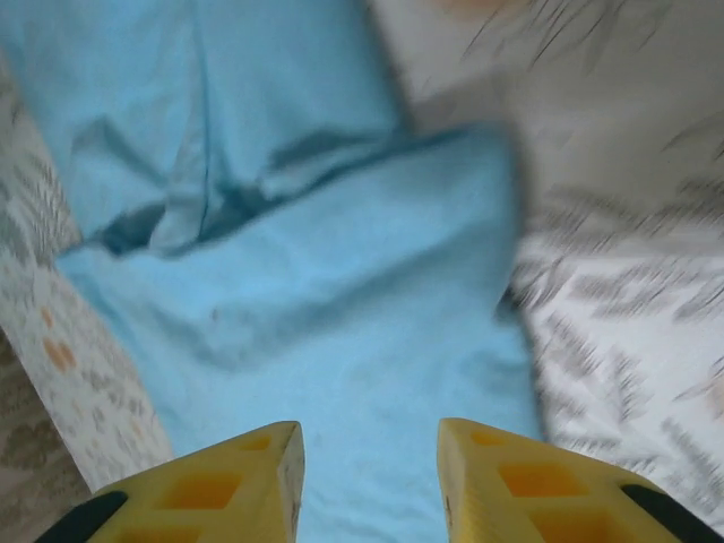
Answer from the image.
Query: is the spot at pixel (x=335, y=458) more distant from the lens than the spot at pixel (x=428, y=229)
Write 1 for yes and 0 for no.
Result: 1
Query: is the spot at pixel (x=231, y=335) more distant from the lens than the spot at pixel (x=274, y=258)
Write 1 for yes and 0 for no.
Result: 1
Query: is the spot at pixel (x=450, y=310) more distant from the lens than the spot at pixel (x=209, y=109)
Write 1 for yes and 0 for no.
Result: 0
